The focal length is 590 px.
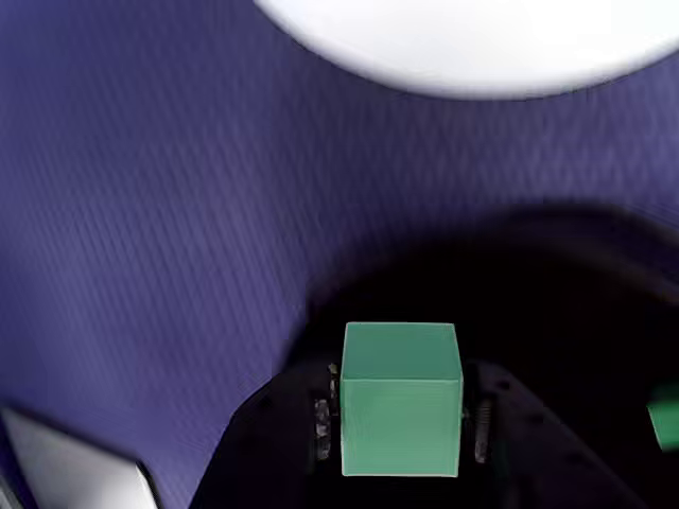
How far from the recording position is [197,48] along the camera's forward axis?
0.683 ft

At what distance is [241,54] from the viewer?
0.207 meters

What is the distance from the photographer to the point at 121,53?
0.215 meters

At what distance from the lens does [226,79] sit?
21.0 cm

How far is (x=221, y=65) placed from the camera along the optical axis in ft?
0.684

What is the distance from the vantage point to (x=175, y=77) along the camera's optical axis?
21.3 cm

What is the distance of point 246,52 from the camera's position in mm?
206

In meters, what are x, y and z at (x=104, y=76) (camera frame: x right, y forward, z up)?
(-0.122, 0.219, 0.077)

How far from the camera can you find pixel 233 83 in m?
0.210

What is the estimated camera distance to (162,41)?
21.1cm
